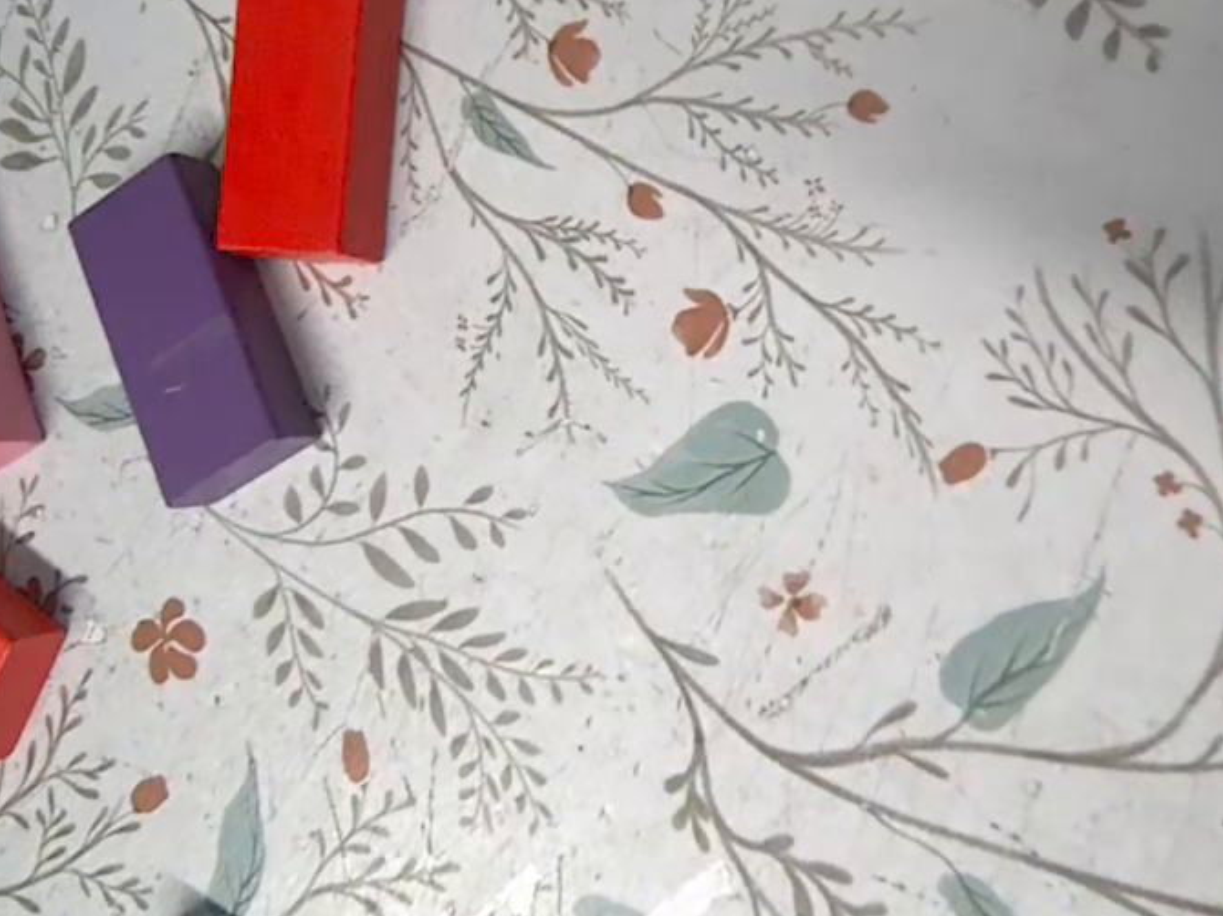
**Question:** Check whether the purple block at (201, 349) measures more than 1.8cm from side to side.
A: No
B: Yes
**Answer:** B

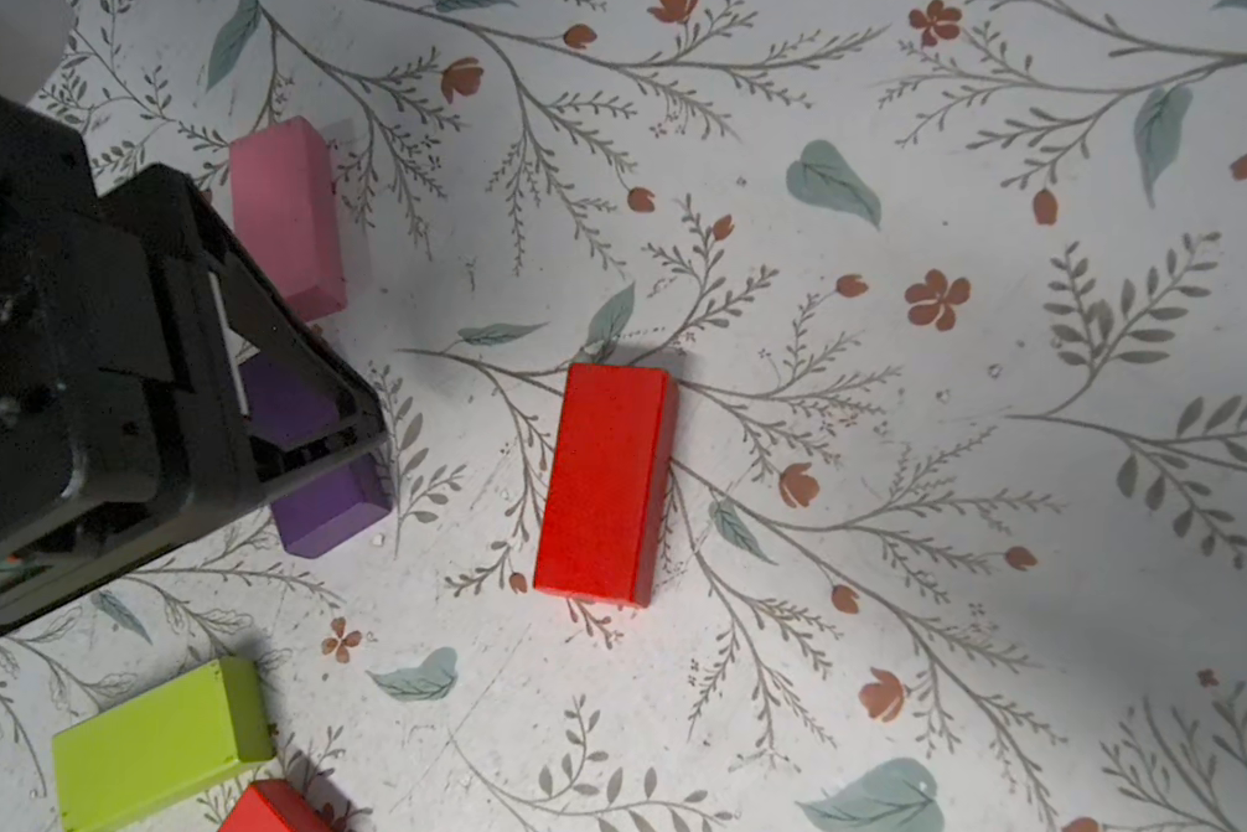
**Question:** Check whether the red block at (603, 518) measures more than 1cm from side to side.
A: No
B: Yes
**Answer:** B

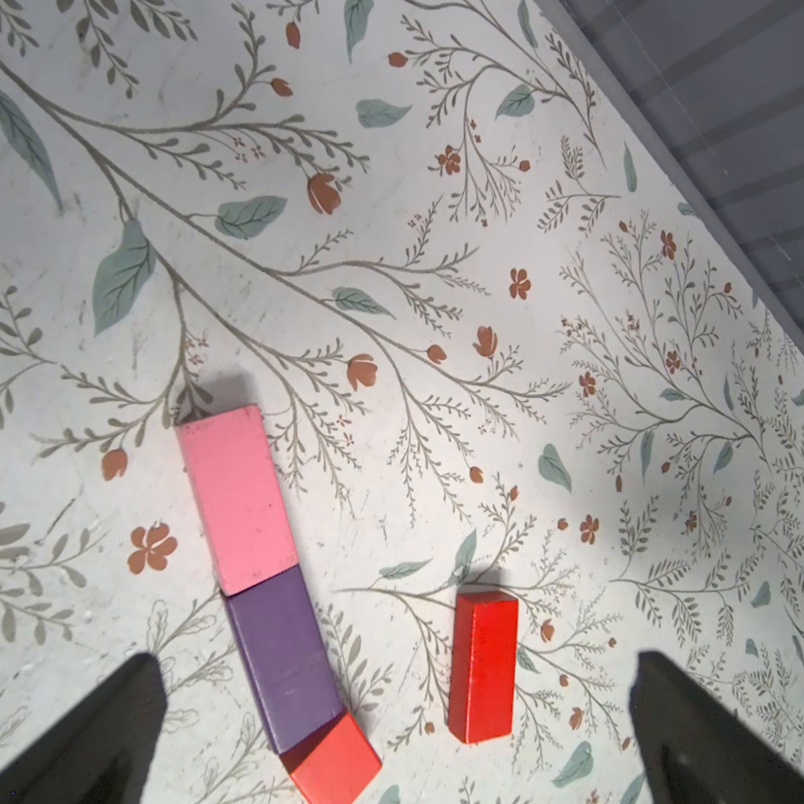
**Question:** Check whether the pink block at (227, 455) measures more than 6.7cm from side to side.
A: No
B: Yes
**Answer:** A

